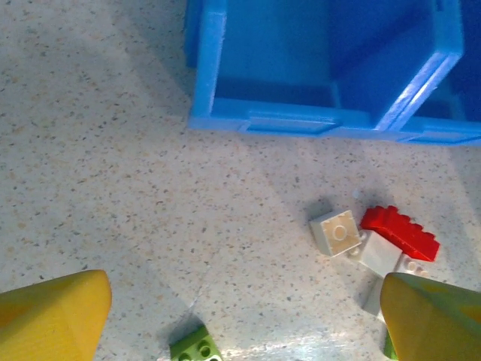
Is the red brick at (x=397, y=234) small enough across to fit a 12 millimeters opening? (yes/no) No.
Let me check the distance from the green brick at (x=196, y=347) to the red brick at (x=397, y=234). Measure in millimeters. 192 millimeters.
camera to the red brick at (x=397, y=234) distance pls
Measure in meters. 0.255 meters.
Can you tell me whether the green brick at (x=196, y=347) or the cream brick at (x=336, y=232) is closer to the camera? The green brick.
